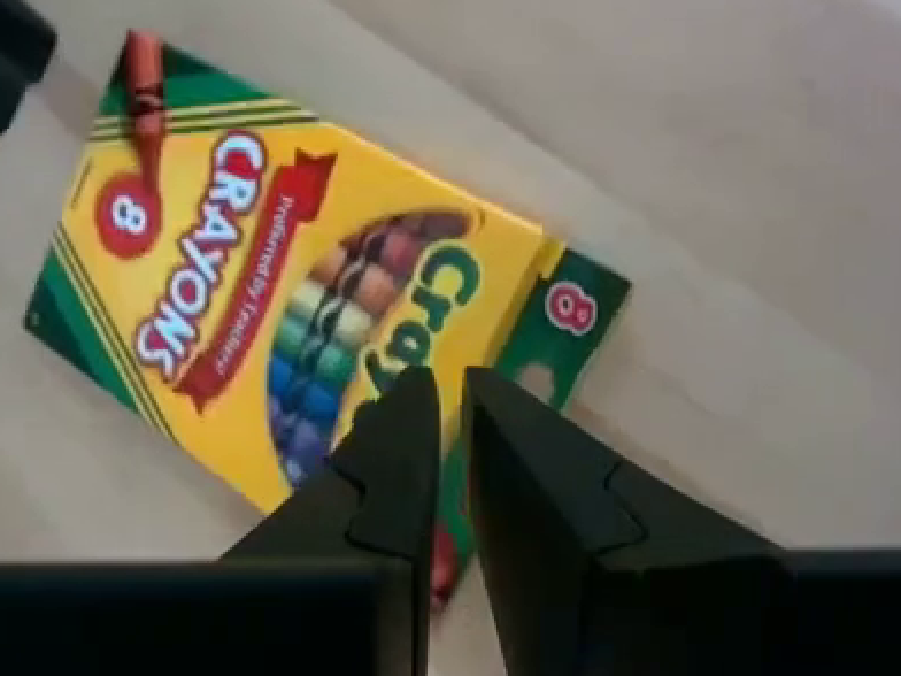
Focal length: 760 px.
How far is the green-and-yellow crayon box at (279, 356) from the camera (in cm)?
14.2
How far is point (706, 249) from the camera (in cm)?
12.0
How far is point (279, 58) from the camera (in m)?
0.152
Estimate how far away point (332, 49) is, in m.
0.147
